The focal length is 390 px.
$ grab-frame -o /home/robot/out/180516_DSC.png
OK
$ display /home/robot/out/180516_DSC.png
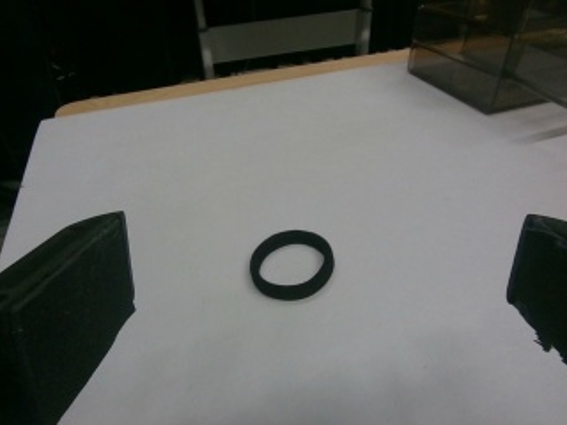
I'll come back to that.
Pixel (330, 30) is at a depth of one hundred fifty-two centimetres.
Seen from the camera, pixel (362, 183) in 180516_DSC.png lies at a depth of twenty-nine centimetres.
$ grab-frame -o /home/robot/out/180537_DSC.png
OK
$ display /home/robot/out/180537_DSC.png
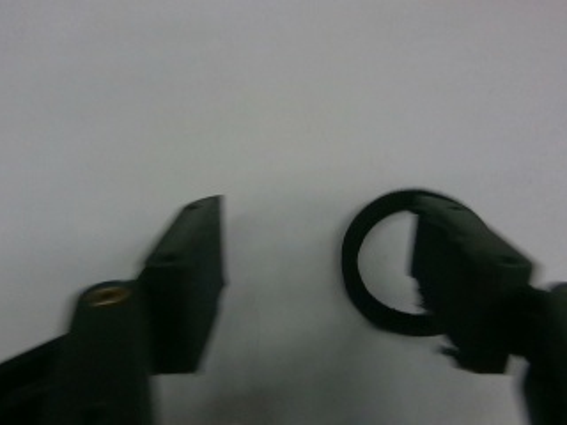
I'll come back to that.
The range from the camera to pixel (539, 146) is fifteen centimetres.
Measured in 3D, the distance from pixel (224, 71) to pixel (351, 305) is twelve centimetres.
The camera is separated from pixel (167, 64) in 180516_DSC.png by one hundred sixty-one centimetres.
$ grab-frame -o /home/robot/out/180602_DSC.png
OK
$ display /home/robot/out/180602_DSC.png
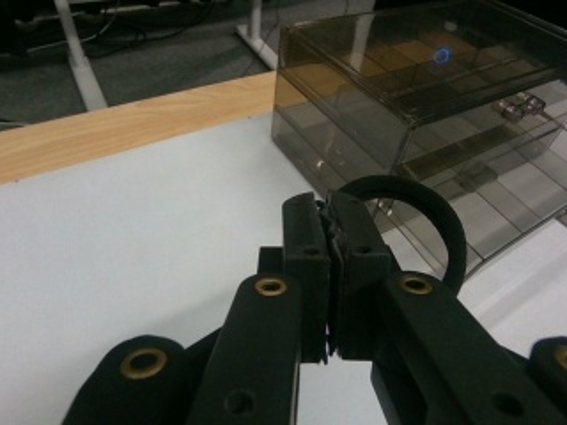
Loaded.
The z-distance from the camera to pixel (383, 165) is twenty-three centimetres.
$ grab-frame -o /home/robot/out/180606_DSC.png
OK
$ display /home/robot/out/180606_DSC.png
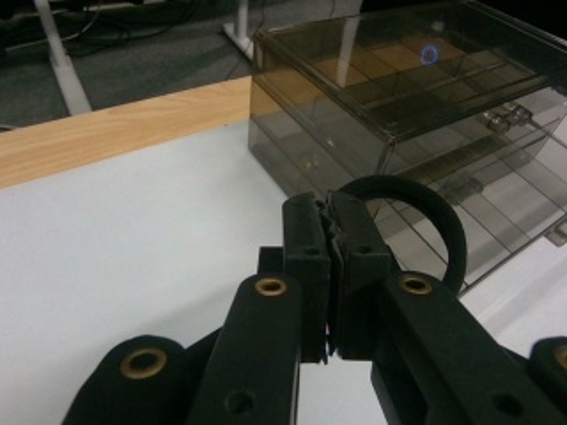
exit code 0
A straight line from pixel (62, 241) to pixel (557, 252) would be thirty-six centimetres long.
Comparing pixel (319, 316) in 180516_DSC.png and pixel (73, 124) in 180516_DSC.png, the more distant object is pixel (73, 124) in 180516_DSC.png.
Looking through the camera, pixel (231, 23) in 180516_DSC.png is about one hundred sixty-one centimetres away.
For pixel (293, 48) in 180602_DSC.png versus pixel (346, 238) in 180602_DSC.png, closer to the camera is pixel (346, 238) in 180602_DSC.png.
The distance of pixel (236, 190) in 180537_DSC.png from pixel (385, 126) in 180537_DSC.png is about seven centimetres.
